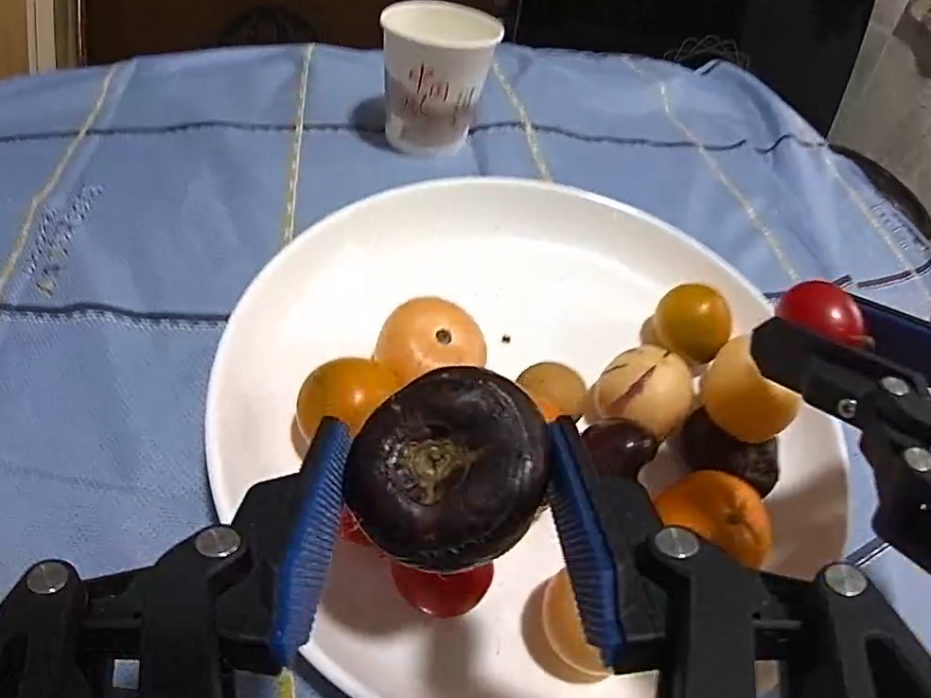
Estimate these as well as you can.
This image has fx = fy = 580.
Query: Measure the paper cup at 440,47 to the white plate at 560,274, straight line. (in m)
Result: 0.14m
Query: What does the paper cup at 440,47 measure across in m?
Result: 0.06m
